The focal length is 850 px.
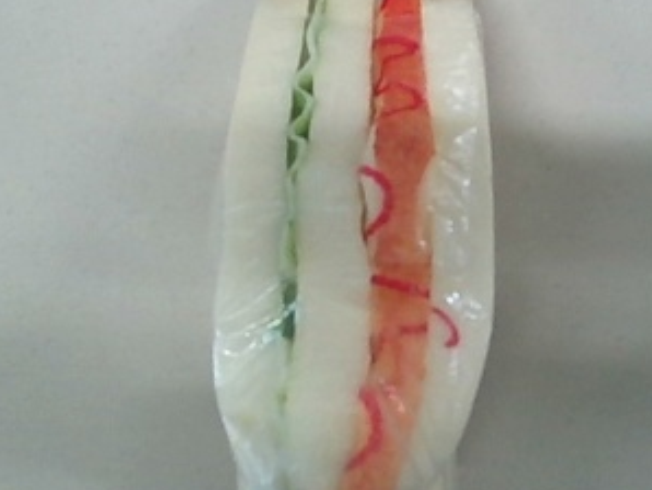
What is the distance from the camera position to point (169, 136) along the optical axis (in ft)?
0.72

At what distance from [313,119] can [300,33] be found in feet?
0.07

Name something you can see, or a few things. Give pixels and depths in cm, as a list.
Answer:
- sandwich (353,316): 12.9 cm

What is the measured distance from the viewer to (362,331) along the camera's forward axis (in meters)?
0.13

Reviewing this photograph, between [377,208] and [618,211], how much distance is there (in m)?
0.10

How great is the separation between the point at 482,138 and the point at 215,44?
0.10 metres

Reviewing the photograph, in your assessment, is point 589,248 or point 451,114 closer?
point 451,114

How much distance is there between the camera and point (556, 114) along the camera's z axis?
0.21 metres

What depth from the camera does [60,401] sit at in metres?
0.25

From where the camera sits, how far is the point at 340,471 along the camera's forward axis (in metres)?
0.12

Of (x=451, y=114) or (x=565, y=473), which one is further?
(x=565, y=473)

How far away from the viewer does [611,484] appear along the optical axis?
0.764ft

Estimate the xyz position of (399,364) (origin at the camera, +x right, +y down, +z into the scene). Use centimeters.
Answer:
(1.1, 1.8, 12.8)

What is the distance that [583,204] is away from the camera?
0.21m

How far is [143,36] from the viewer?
0.703 feet

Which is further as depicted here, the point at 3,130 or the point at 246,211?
the point at 3,130

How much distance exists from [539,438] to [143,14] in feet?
0.50

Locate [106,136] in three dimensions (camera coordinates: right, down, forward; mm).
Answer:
(-56, -28, 223)
